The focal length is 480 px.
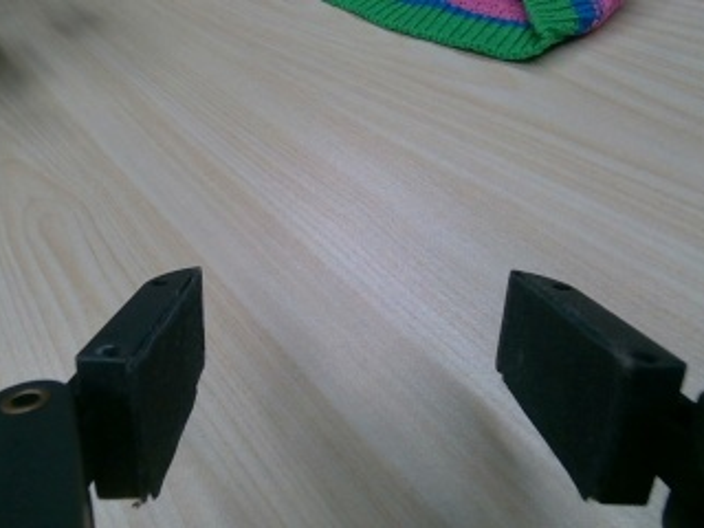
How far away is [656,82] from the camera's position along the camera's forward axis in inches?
7.04

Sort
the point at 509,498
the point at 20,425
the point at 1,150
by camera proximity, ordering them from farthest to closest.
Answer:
the point at 1,150 → the point at 509,498 → the point at 20,425

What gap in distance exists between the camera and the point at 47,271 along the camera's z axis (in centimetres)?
16.3

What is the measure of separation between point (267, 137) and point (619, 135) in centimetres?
12.4

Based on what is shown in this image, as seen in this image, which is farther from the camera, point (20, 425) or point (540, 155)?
point (540, 155)

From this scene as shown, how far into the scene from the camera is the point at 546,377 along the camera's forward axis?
85mm

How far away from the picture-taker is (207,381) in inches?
5.24

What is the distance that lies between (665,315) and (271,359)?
104 millimetres

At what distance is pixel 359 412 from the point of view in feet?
0.41

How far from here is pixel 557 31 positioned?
7.52 inches

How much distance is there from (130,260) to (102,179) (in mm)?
49

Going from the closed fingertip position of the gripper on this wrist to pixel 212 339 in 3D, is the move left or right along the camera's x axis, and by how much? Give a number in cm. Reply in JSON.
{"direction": "left", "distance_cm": 4.0}

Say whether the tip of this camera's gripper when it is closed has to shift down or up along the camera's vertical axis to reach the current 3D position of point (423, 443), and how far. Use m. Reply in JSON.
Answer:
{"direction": "down", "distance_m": 0.037}

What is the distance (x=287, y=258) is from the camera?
0.15 meters

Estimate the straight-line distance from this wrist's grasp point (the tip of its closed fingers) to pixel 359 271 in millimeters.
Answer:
36

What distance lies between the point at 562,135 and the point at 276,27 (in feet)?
0.48

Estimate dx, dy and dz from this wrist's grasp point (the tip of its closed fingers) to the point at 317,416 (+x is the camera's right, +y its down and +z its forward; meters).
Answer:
(-0.007, 0.033, 0.012)

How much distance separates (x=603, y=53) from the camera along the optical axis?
7.52 inches

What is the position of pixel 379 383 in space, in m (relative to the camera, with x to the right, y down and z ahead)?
(0.007, 0.032, 0.128)

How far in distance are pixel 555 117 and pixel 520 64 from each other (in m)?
0.03

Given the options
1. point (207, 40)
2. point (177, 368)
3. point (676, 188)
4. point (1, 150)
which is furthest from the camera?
point (207, 40)

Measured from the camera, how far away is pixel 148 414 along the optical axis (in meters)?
0.07

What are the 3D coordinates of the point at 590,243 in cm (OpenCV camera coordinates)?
(6.8, -0.6, 14.5)

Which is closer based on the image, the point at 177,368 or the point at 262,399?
the point at 177,368

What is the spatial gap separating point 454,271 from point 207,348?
7.6cm

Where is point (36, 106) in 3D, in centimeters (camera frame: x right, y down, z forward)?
(-15.8, -7.9, 22.4)

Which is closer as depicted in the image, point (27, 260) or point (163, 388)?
point (163, 388)
